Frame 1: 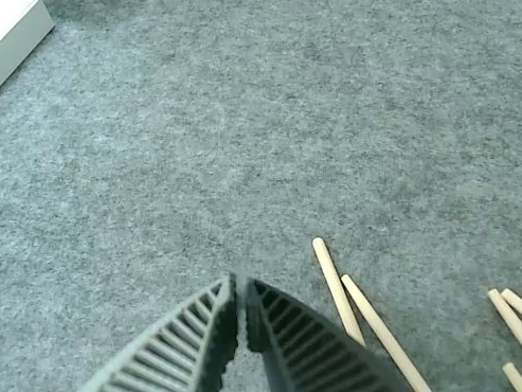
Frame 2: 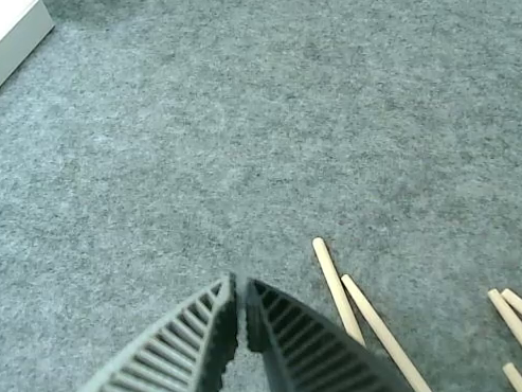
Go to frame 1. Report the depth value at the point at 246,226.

9.5 inches

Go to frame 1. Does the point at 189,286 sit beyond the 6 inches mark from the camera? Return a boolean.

True

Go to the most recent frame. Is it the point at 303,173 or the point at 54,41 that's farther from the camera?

The point at 54,41

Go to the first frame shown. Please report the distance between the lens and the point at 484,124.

10.3 inches

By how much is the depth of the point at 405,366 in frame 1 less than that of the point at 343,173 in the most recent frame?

2.3 inches

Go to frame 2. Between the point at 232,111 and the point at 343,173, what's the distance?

3.1 inches

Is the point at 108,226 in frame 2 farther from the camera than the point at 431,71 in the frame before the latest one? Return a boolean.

False

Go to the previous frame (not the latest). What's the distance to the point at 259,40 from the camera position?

12.4 inches

